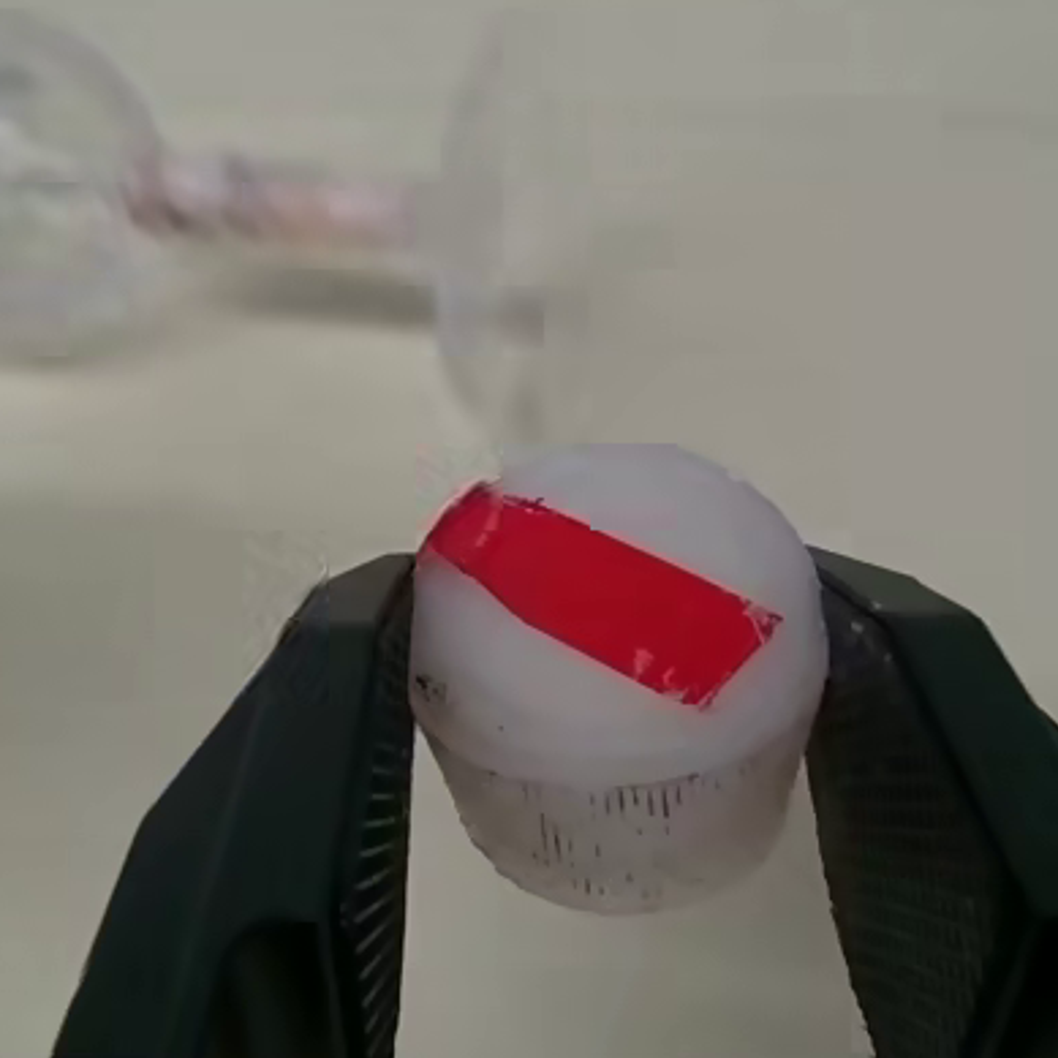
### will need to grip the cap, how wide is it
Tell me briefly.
About 31 millimeters.

